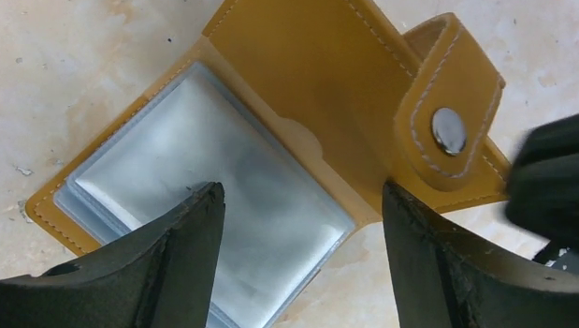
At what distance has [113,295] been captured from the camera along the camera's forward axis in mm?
66

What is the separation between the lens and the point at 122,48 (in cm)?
15.2

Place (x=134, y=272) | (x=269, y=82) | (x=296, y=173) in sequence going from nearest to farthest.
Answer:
(x=134, y=272) → (x=269, y=82) → (x=296, y=173)

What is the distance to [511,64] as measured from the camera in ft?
0.62

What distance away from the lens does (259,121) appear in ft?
0.51

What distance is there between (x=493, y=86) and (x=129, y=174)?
0.12m

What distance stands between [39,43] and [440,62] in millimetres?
139

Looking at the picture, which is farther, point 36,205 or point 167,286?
point 36,205

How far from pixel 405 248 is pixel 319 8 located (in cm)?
7.1

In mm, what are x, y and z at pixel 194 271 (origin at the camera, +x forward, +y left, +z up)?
(113, 26, -29)

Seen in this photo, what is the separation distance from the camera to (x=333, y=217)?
0.16 metres

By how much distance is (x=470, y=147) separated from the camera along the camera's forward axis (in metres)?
0.08

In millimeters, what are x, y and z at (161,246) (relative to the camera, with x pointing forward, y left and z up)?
(90, 28, -18)

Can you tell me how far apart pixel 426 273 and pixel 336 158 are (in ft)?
0.19

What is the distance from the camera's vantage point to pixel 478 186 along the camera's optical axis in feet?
0.39

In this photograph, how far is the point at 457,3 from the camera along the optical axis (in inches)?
7.03

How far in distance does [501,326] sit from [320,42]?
8.2 cm

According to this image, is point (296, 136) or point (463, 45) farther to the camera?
point (296, 136)

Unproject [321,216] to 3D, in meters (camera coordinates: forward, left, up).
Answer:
(0.161, -0.013, -0.021)

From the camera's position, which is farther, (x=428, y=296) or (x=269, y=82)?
(x=269, y=82)

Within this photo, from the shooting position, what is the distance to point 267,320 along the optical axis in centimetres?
15.8

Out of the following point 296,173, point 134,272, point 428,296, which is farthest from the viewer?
point 296,173

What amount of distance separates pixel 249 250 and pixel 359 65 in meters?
0.08
